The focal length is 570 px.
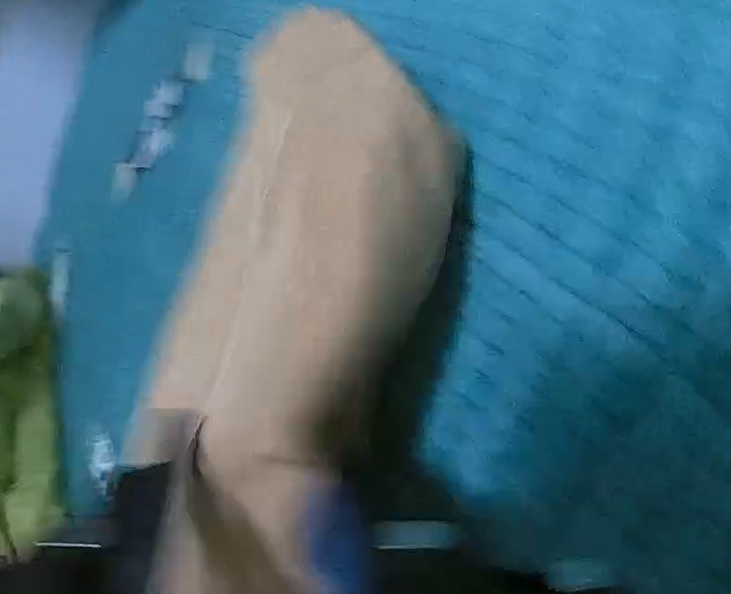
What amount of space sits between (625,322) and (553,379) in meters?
0.02

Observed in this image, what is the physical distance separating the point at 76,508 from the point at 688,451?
505 mm

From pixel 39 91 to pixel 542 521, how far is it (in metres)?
0.84

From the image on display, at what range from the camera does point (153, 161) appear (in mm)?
413

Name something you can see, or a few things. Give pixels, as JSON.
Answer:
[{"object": "sleeve", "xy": [314, 258]}]

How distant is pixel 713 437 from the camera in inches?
4.13

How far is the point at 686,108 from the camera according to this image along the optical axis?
4.73 inches

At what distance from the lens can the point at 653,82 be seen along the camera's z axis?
128 millimetres

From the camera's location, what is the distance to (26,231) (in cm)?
77.7

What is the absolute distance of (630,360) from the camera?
0.408ft

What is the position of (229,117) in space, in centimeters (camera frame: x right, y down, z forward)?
(-7.7, -10.6, 31.5)

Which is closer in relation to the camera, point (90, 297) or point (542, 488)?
point (542, 488)

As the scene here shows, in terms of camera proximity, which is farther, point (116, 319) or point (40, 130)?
point (40, 130)

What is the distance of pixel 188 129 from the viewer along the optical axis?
0.37 metres

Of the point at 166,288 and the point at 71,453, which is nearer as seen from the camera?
the point at 166,288

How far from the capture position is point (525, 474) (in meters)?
0.14

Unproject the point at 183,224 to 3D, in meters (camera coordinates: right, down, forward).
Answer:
(-0.114, -0.046, 0.345)

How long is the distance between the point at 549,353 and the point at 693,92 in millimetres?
77
